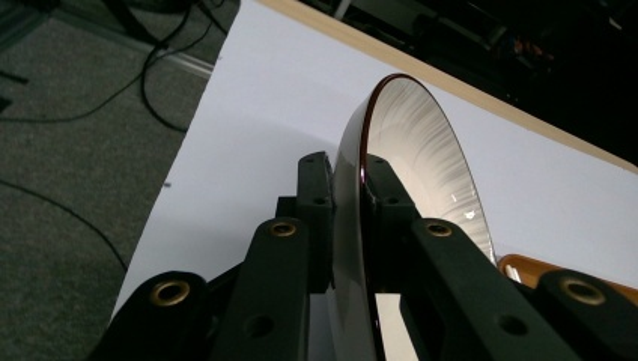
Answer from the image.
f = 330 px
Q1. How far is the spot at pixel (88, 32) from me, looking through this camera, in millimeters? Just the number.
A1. 1048

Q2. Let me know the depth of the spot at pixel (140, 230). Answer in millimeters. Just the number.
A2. 754

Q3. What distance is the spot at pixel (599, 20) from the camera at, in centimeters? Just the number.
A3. 96.1

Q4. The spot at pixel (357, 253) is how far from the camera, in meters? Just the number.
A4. 0.084

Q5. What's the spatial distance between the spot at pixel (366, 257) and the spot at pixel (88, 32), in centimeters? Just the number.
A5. 132.6

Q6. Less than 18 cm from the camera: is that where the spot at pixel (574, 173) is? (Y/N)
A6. N

